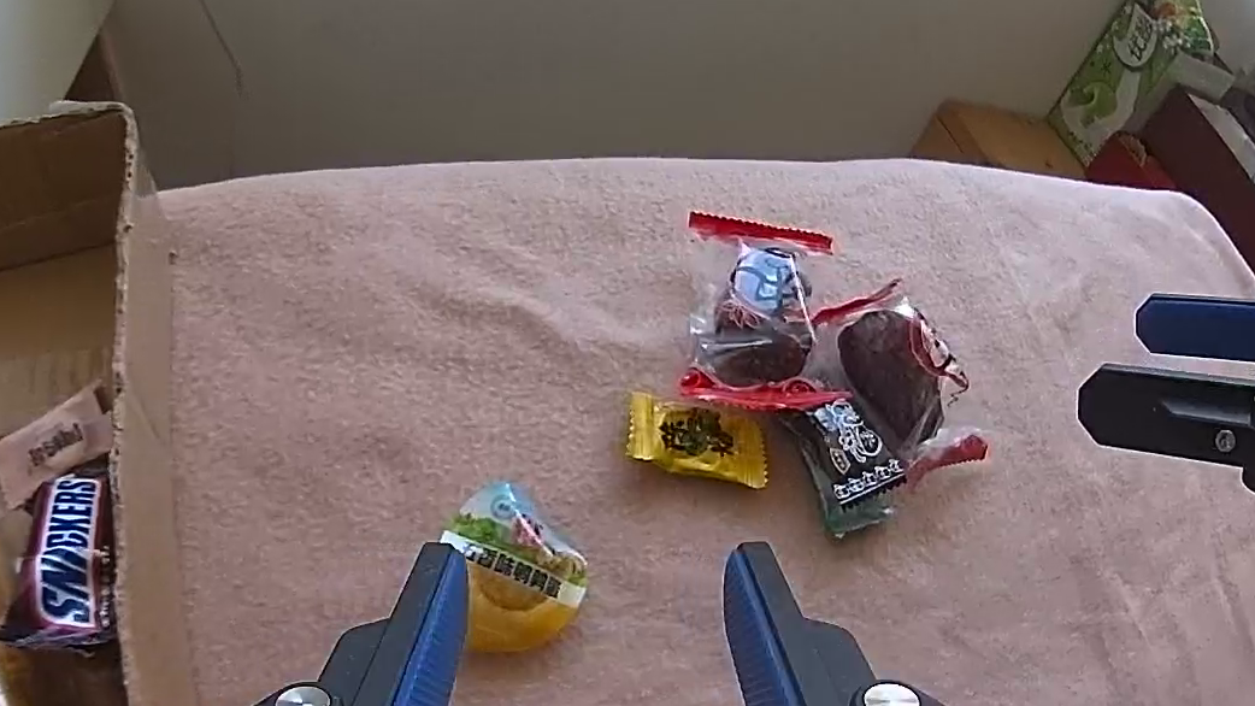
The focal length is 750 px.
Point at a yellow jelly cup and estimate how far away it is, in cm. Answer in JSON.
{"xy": [516, 581], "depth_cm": 18.5}
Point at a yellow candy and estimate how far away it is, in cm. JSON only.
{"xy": [695, 440], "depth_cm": 22.7}
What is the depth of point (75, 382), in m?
0.197
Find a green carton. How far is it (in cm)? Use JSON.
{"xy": [1135, 58], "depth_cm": 74.6}
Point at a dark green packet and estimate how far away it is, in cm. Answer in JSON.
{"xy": [844, 466], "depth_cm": 22.0}
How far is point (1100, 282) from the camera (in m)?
0.313
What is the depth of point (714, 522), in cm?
21.8
